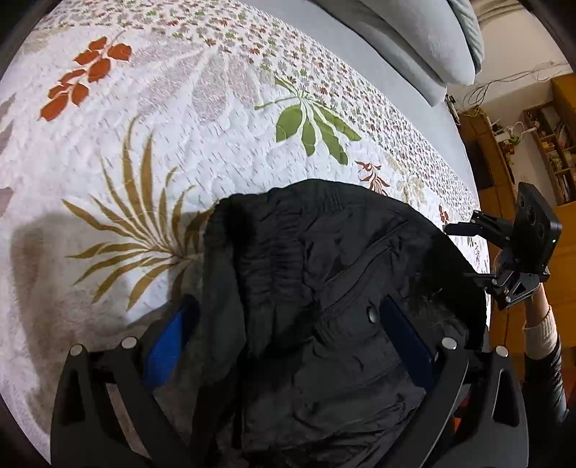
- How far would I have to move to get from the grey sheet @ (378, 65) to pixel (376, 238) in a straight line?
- 0.511m.
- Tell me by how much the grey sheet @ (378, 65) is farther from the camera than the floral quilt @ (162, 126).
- 0.287m.
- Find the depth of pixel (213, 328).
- 0.086m.
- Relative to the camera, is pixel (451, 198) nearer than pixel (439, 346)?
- No.
